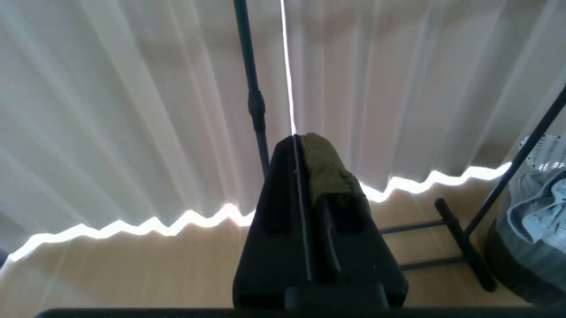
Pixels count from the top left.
How far away from the viewer does the surface at (452, 124) sit?
[A] 0.969 m
[B] 1.480 m
Answer: [A]
Compute the depth difference, the surface at (455, 232) minus the surface at (73, 29).
[A] 0.611 m
[B] 0.258 m
[C] 0.397 m
[D] 0.168 m
Answer: [C]
Where along the depth axis is the surface at (58, 240), counting from the camera?
[A] 0.602 m
[B] 1.187 m
Answer: [B]
